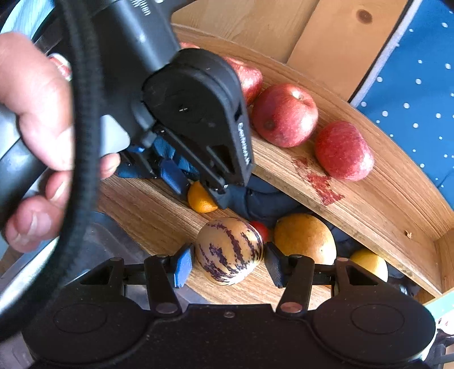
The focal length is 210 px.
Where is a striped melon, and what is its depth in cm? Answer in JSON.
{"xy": [229, 246], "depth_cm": 12.5}
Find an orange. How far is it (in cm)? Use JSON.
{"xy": [201, 201], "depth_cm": 19.5}
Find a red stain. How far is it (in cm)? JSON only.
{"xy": [320, 183], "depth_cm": 20.0}
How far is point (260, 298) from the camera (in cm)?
17.7
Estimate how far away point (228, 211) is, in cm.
22.6
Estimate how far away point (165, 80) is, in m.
0.07
